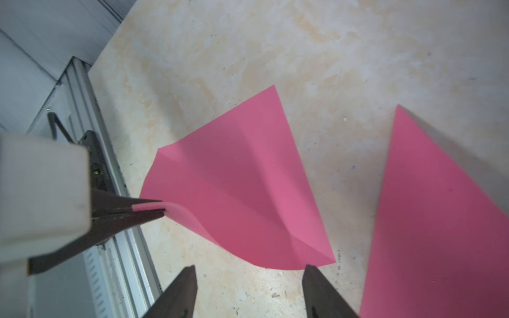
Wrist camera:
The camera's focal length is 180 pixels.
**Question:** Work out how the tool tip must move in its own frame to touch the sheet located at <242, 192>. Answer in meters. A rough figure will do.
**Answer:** left: 0.01 meters, down: 0.03 meters, forward: 0.11 meters

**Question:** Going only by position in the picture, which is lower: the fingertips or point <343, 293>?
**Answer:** point <343, 293>

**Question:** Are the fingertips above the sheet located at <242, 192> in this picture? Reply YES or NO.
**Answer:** NO

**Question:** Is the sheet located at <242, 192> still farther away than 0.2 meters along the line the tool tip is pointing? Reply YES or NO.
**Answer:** NO

